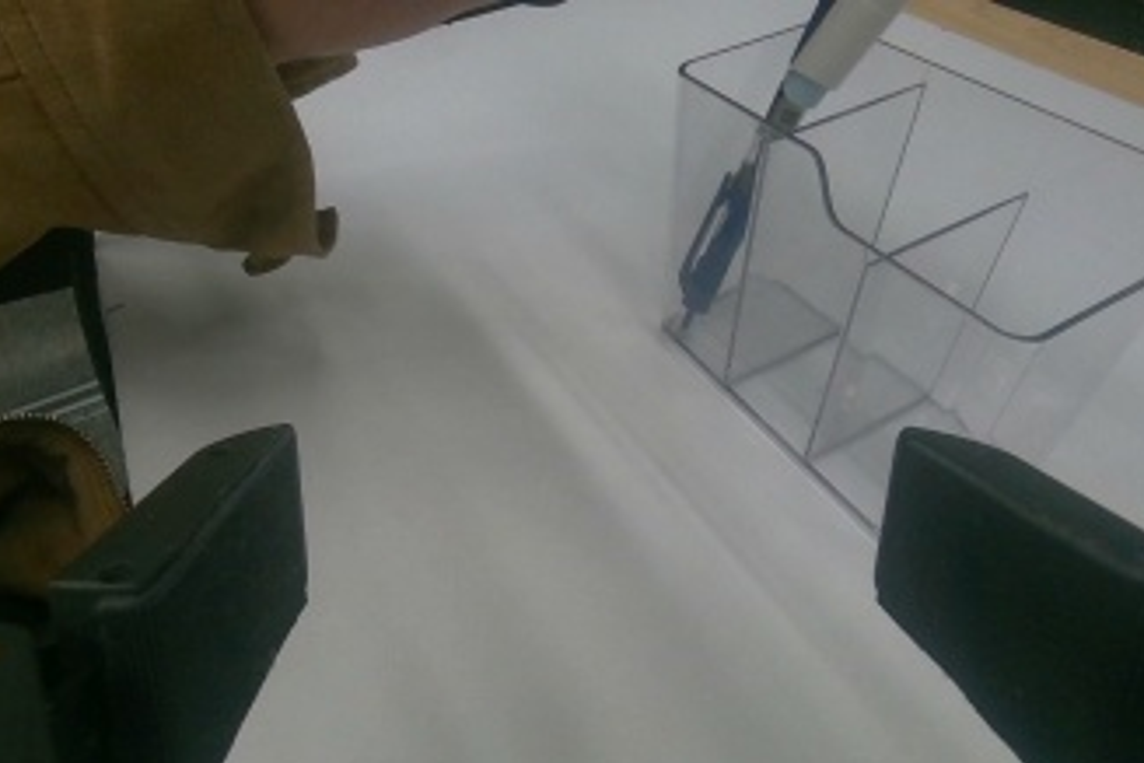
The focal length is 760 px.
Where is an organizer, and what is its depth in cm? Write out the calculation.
Position in the image: (963, 253)
Endpoints: (682, 86), (1091, 387)
Apparent size = √((1091 − 682)² + (387 − 86)²) = 508 px
Actual size ≈ 13.7 cm
Distance = focal length × actual size ÷ apparent size = 760 × 13.7 ÷ 508 = 20.5 cm
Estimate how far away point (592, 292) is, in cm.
31.9
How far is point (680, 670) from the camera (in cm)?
20.7
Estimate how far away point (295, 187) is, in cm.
25.3
